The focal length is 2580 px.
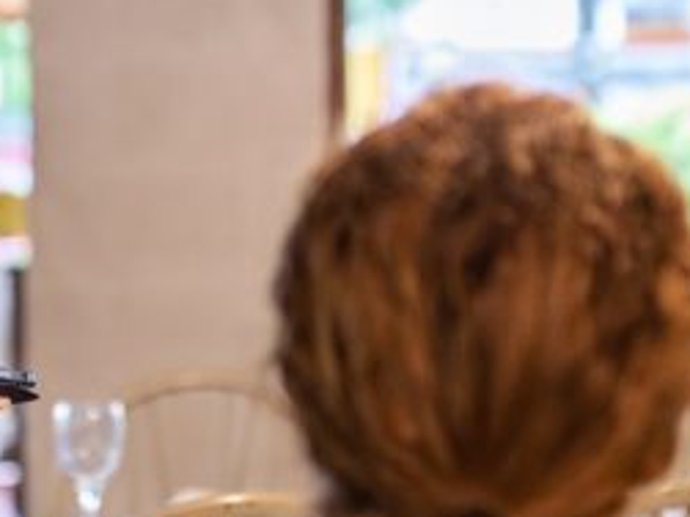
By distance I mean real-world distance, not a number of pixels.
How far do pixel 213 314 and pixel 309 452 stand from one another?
4688 mm

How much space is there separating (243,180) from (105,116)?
339 millimetres

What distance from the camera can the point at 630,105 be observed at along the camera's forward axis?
6.86 m

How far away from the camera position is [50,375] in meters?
5.85

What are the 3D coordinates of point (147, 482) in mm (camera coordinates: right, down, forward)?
(-402, 456, 5319)

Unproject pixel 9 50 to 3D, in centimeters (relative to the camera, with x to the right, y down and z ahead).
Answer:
(-188, -116, 1453)

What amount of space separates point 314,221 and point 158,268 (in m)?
4.72

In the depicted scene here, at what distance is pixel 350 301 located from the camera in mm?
1083

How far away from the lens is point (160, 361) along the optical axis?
5830 millimetres

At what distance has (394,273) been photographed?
3.53 ft

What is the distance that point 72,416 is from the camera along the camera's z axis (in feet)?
12.1

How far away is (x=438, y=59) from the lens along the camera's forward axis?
6.78m

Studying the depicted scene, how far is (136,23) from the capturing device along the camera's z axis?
5803 millimetres

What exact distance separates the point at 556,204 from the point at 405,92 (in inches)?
225

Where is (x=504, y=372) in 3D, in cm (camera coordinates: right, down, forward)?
(7, 5, 107)

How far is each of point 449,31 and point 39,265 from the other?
4.96 ft

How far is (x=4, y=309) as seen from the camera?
392 inches
